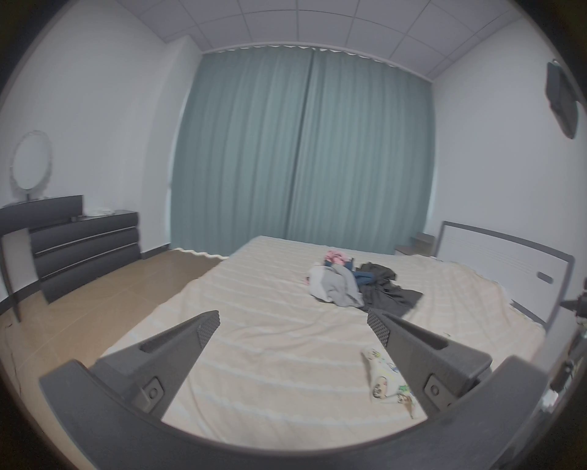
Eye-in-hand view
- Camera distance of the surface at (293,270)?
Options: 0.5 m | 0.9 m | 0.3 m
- 0.9 m
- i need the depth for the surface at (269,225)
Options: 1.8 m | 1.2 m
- 1.8 m
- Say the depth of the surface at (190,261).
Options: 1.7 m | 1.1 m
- 1.7 m
